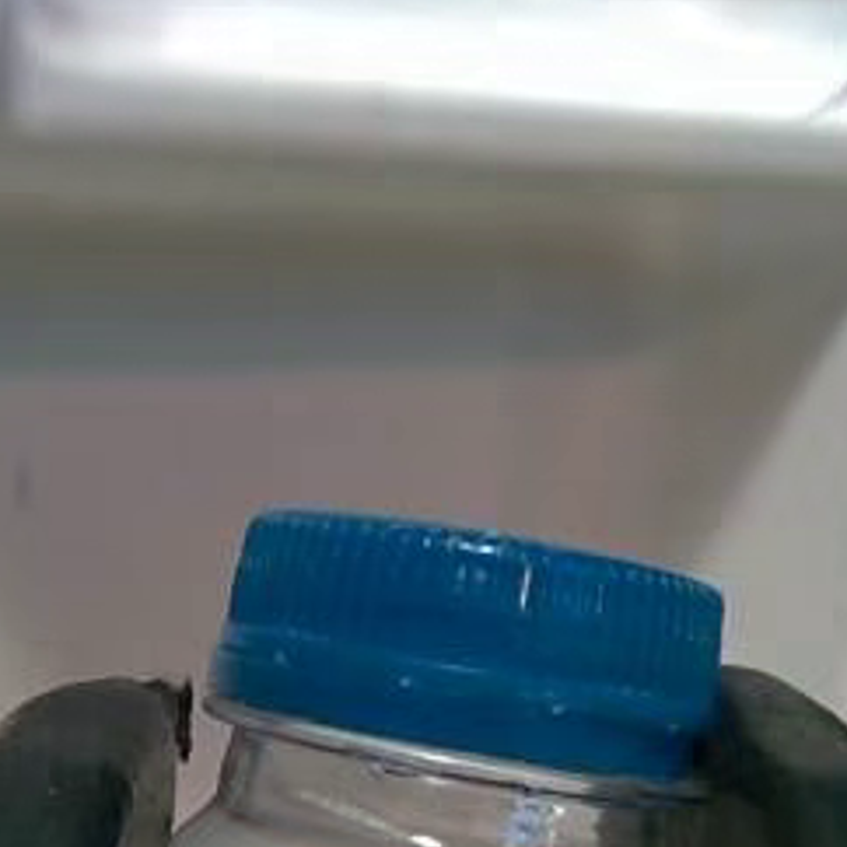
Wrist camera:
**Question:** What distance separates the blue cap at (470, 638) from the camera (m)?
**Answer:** 0.082 metres

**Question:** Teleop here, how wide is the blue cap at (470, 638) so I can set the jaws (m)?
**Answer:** 0.013 metres

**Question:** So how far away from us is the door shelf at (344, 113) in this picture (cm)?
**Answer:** 19.5 centimetres

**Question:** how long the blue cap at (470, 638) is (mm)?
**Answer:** 31 millimetres

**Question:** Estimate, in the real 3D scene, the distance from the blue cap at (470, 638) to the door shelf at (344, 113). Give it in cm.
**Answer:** 13.1 centimetres

